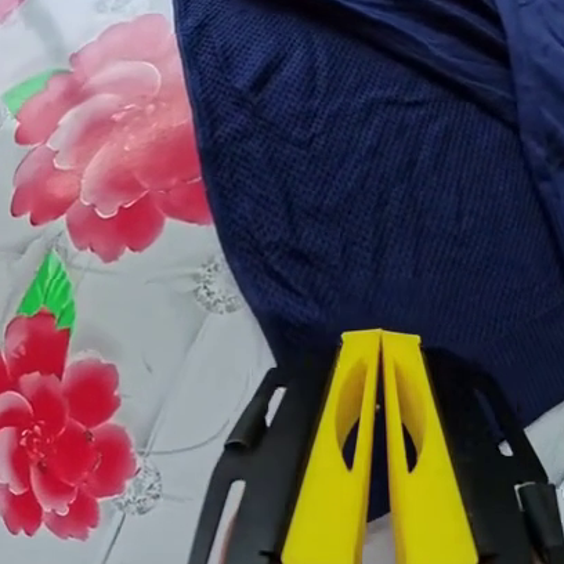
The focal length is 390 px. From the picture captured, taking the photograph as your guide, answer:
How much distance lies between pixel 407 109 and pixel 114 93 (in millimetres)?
212

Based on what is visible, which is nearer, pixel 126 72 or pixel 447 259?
pixel 447 259

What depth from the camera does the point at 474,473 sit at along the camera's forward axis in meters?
0.065

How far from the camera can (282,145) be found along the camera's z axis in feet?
0.804

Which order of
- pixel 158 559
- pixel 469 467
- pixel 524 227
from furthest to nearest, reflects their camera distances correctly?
pixel 524 227 → pixel 158 559 → pixel 469 467

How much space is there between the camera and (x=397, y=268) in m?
0.221

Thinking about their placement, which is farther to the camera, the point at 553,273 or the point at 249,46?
the point at 249,46

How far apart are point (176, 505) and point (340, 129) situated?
24.9 cm

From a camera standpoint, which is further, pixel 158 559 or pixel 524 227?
pixel 524 227

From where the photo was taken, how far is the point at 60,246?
9.40 inches

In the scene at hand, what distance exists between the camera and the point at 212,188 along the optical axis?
239 mm

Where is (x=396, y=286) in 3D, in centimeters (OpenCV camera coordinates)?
(6.5, 0.2, 21.8)

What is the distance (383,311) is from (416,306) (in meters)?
0.021

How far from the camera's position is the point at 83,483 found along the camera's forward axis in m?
0.203

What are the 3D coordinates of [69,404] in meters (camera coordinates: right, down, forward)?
(-0.132, 0.067, 0.217)

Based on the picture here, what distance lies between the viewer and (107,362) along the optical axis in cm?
22.1

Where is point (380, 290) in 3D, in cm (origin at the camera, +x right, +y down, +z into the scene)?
(5.6, 0.5, 21.8)

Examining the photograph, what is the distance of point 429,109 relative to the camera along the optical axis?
25.3cm

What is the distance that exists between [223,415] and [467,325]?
152mm

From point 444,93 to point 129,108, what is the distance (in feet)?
0.743

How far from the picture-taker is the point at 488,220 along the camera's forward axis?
0.231m

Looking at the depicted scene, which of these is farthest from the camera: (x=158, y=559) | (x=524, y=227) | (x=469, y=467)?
(x=524, y=227)

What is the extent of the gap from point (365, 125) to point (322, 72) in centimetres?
5.3
